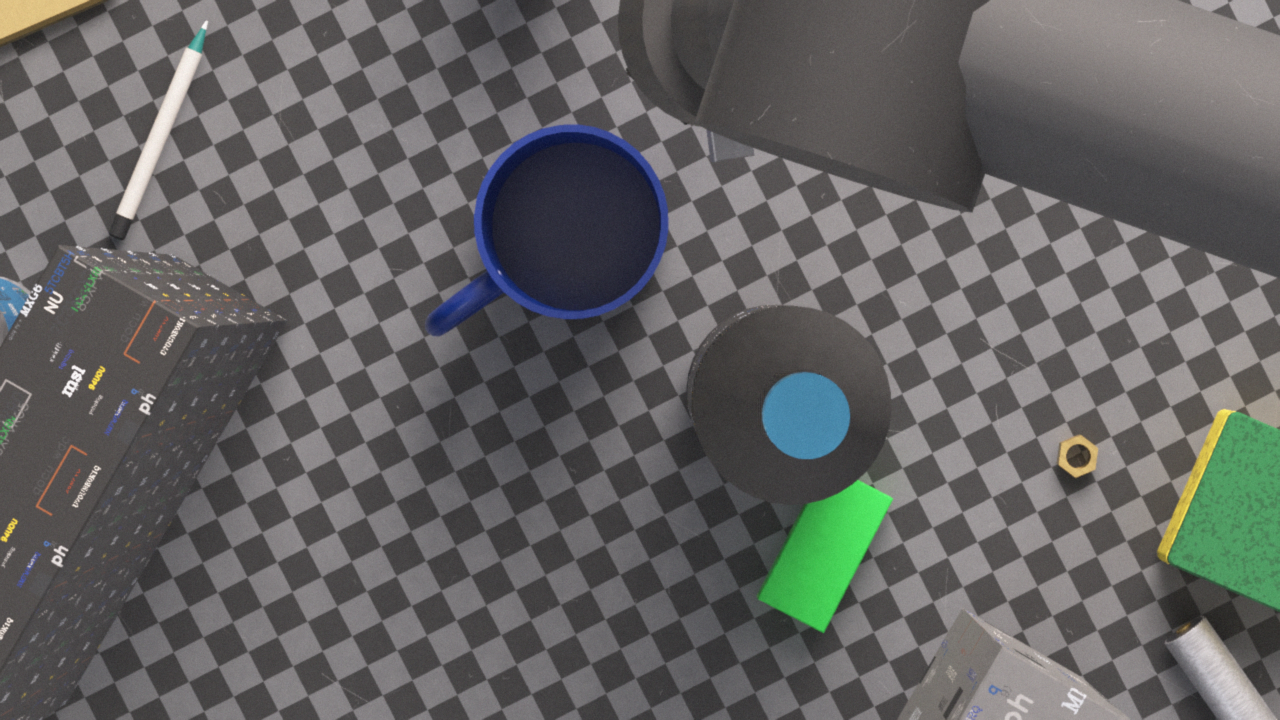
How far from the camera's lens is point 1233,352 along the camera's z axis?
4.913 ft

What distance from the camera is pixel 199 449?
1.440m

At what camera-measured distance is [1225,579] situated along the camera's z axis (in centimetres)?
146.5

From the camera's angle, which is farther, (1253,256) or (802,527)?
(802,527)

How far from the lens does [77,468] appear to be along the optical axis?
1200 mm

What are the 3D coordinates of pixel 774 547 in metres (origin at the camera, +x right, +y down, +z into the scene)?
(0.059, 0.082, 1.499)

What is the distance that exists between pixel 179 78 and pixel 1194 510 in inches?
18.67

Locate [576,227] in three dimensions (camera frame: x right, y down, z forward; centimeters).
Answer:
(-2.8, -5.8, 149.3)

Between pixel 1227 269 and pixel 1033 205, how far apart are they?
8.9 centimetres

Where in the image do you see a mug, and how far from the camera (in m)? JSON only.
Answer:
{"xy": [563, 227], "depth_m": 1.493}

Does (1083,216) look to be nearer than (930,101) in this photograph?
No

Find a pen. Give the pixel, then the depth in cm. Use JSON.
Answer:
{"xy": [158, 136], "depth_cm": 148.8}

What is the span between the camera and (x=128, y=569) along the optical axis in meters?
1.433

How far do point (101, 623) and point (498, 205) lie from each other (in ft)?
0.811

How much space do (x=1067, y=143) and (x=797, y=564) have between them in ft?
1.454

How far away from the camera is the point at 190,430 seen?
4.469ft

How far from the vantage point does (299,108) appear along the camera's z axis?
1.496m

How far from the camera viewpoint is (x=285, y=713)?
1.501m
